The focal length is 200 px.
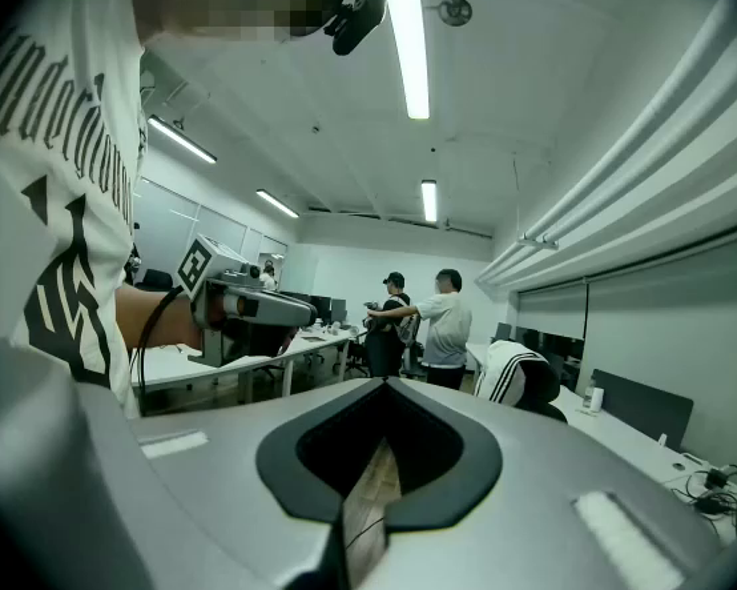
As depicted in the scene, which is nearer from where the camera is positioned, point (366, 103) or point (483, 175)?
point (366, 103)

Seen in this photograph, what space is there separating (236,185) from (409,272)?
425.0 cm

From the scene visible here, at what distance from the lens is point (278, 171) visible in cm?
386.4

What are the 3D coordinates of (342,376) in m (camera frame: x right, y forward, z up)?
(-0.403, 2.937, -1.225)

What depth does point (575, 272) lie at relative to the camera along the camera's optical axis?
4.349ft

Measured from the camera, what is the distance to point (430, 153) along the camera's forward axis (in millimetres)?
2419

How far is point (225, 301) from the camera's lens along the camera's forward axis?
212 millimetres

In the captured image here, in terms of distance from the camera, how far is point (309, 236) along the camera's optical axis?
557.2 centimetres

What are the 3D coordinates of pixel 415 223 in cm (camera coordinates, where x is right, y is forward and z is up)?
(117.6, 476.9, 181.9)

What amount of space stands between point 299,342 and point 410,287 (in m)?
3.16

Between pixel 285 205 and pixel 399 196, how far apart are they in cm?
242.5

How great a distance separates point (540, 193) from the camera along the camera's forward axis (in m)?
1.84

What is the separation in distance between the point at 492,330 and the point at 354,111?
4.72 m

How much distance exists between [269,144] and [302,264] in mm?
3110

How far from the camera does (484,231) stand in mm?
4217

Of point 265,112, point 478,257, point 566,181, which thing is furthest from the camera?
point 478,257

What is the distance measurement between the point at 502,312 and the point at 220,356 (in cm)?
416.7

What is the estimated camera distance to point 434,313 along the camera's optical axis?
154.0 cm

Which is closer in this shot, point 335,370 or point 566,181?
point 566,181

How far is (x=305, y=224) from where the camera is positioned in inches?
222.88

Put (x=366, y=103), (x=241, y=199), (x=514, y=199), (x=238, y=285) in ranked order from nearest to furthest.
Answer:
(x=238, y=285) < (x=366, y=103) < (x=514, y=199) < (x=241, y=199)

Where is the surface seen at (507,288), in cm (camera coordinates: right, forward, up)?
(256.7, 320.5, 10.2)

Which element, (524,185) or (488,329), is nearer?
(524,185)
